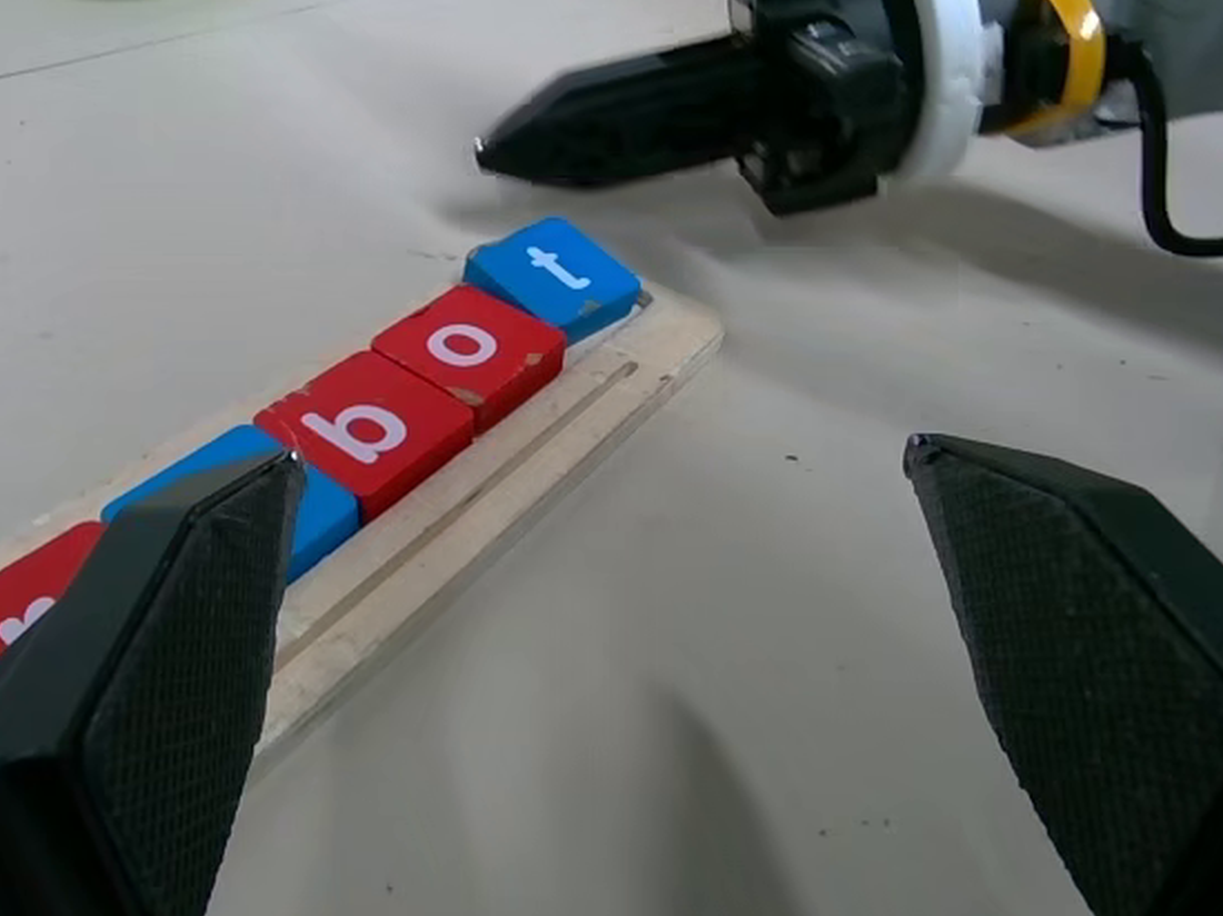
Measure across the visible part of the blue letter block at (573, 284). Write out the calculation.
True size ≈ 3.5 cm
Edges: (499, 242), (625, 313)
Size in pixels = √((625 - 499)² + (313 - 242)²) = 145 px
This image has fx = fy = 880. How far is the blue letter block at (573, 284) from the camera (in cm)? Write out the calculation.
Distance = focal length × true size / size in pixels = 880 × 3.5 / 145 = 21.2 cm
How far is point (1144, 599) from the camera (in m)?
0.07
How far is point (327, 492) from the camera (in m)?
0.15
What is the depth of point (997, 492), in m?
0.08
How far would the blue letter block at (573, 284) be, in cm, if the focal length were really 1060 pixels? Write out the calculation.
Distance = focal length × true size / size in pixels = 1060 × 3.5 / 145 = 25.6 cm
